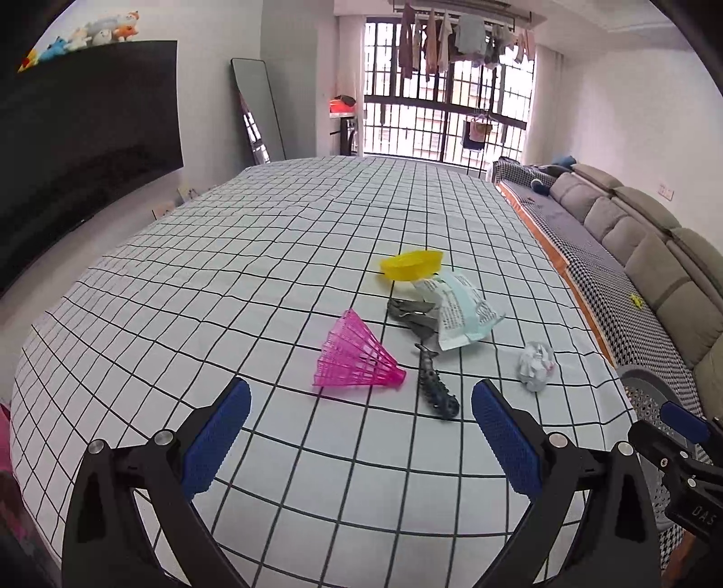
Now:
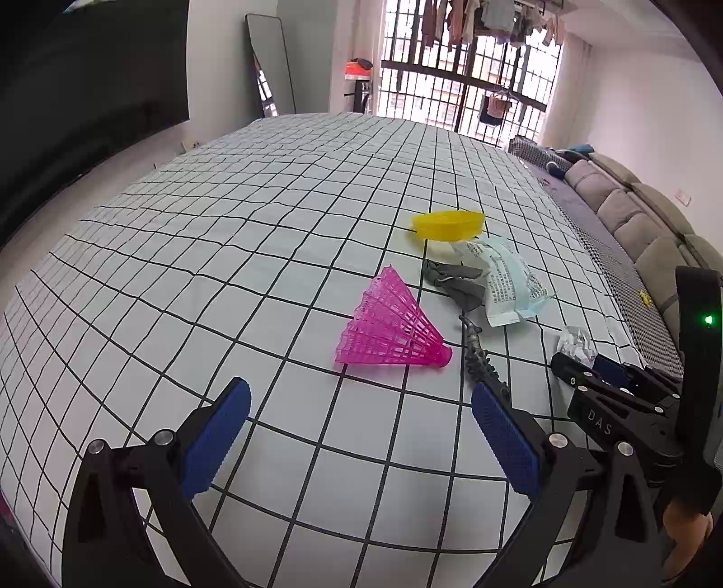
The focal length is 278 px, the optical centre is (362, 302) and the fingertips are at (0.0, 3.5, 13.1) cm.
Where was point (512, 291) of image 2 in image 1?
[461, 319]
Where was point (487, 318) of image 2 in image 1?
[439, 344]
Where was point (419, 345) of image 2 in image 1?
[377, 370]
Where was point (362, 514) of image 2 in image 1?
[335, 500]
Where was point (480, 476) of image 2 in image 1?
[432, 471]
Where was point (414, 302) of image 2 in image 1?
[372, 336]
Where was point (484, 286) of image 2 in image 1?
[435, 317]
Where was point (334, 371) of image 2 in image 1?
[313, 392]
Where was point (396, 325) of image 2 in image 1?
[357, 355]
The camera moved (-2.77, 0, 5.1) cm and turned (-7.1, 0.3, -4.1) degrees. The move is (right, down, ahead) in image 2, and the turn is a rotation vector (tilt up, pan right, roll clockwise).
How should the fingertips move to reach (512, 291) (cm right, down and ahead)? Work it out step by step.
Match in image 1: (461, 319)
Lens distortion: too large to triangulate
Depth by eye ≈ 19.7 cm
Right of the camera ≈ 11.9 cm
Down from the camera ≈ -0.9 cm
Offset = (right, down, depth) - fingertips = (11.9, -0.9, 19.7) - (0.0, 3.5, 13.1) = (11.9, -4.4, 6.6) cm
Is that point where the fingertips would close? no
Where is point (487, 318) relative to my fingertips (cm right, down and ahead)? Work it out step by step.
Match in image 1: (439, 344)
Lens distortion: too large to triangulate
Depth by eye ≈ 19.4 cm
Right of the camera ≈ 9.4 cm
Down from the camera ≈ 1.2 cm
Offset = (right, down, depth) - fingertips = (9.4, 1.2, 19.4) - (0.0, 3.5, 13.1) = (9.4, -2.3, 6.3) cm
Is that point where the fingertips would close? no
